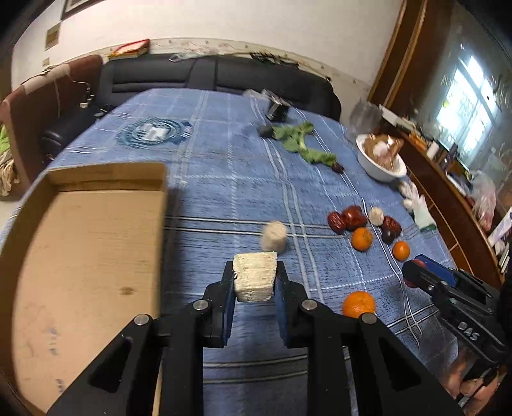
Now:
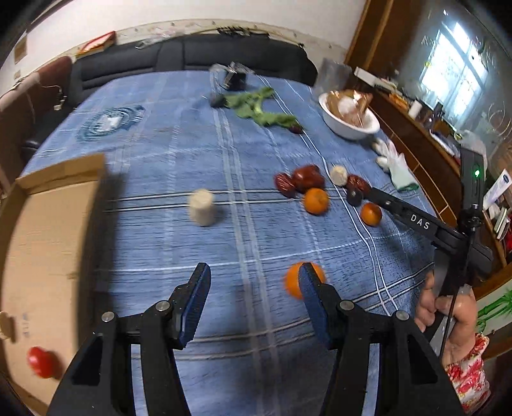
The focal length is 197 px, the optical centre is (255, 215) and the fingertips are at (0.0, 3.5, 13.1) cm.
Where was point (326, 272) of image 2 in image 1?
[370, 300]
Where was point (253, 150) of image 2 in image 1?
[306, 186]
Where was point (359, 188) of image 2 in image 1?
[393, 228]
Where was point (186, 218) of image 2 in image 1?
[253, 246]
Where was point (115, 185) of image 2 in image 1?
[171, 202]
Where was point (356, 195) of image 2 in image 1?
[391, 235]
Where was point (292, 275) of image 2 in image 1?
[349, 301]
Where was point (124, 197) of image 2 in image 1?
[184, 216]
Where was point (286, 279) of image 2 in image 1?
[343, 306]
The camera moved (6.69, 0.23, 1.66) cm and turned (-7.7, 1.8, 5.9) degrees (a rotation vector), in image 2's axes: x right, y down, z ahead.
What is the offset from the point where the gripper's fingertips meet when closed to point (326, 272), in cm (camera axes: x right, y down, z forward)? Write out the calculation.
Match in image 1: (370, 300)
Lens distortion: too large to triangulate
Depth: about 19.1 cm
Right of the camera: about 7.5 cm
Down from the camera: about 6.0 cm
Offset = (right, down, depth) - fingertips = (7.5, 6.0, 19.1) - (0.0, 3.5, 13.1) = (7.5, 2.5, 6.0) cm
Is that point where the fingertips would close? no
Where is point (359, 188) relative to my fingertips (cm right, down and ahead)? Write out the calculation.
Match in image 1: (393, 228)
Lens distortion: too large to triangulate
Depth: about 25.7 cm
Right of the camera: about 15.2 cm
Down from the camera: about -4.0 cm
Offset = (right, down, depth) - fingertips = (15.2, -4.0, 25.7) - (0.0, 3.5, 13.1) = (15.2, -7.5, 12.6) cm
Is that point where the fingertips would close? no
